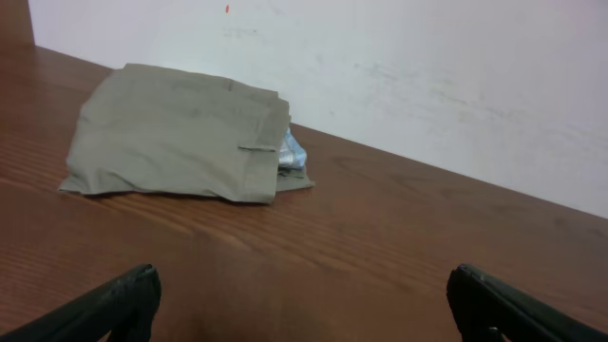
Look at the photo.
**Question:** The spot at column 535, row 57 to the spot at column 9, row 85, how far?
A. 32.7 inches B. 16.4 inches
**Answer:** A. 32.7 inches

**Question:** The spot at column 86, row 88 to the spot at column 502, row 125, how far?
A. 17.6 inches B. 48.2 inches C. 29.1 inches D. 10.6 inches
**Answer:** C. 29.1 inches

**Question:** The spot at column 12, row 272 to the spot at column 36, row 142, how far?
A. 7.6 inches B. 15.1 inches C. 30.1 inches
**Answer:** A. 7.6 inches

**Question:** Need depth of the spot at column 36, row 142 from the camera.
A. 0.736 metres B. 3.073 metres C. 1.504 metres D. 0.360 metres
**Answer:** D. 0.360 metres

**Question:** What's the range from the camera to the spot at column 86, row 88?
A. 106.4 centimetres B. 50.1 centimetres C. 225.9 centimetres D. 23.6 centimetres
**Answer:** B. 50.1 centimetres

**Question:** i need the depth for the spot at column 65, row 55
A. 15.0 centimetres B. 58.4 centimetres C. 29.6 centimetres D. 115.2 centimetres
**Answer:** B. 58.4 centimetres

